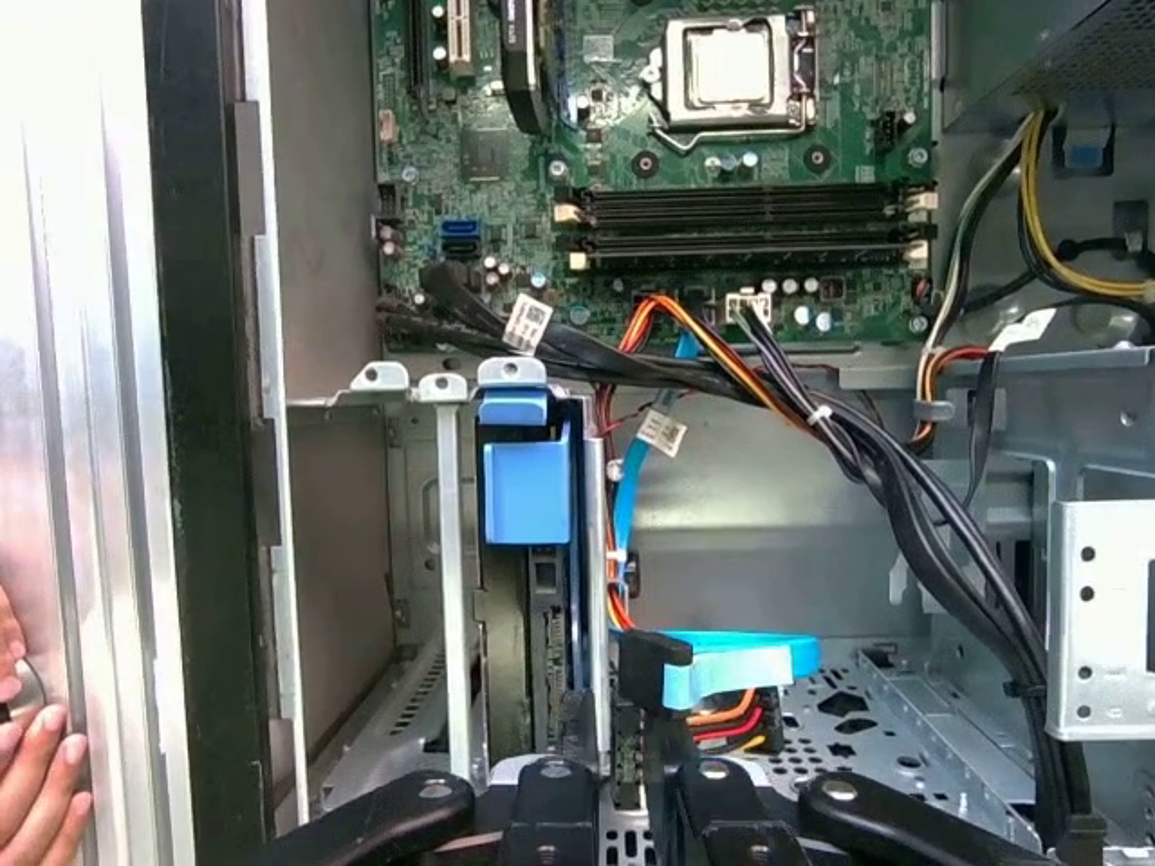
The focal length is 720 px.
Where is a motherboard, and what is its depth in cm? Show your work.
Position in the image: (719, 154)
Endpoints: (376, 172), (933, 172)
Size in pixels = 933 - 376 = 557 px
True size ≈ 24.6 cm
Depth = focal length · true size / size in pixels = 720 · 24.6 / 557 = 31.8 cm
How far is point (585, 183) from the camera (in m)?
0.32
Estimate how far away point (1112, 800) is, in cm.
20.1
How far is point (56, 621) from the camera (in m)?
0.36
